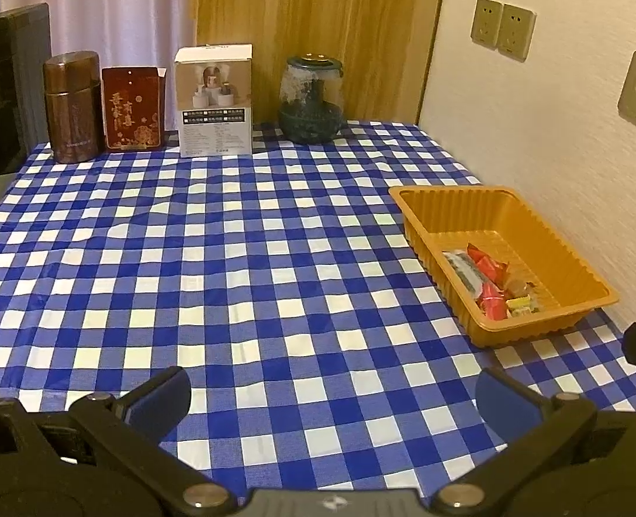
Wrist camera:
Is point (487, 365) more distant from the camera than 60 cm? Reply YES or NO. NO
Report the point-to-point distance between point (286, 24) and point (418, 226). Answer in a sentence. The segment joining point (286, 24) and point (418, 226) has a length of 53.3 cm.
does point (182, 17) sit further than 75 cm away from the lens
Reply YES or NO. YES
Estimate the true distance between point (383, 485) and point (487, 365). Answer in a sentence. The direct distance between point (383, 485) and point (487, 365) works out to 18.4 cm.
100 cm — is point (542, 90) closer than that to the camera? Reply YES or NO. YES
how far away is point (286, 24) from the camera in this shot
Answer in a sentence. The z-distance from the camera to point (286, 24) is 77.6 cm.
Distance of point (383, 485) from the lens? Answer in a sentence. The distance between the lens and point (383, 485) is 31.5 cm.
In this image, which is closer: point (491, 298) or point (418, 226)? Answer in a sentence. For point (491, 298) versus point (418, 226), closer to the camera is point (491, 298).
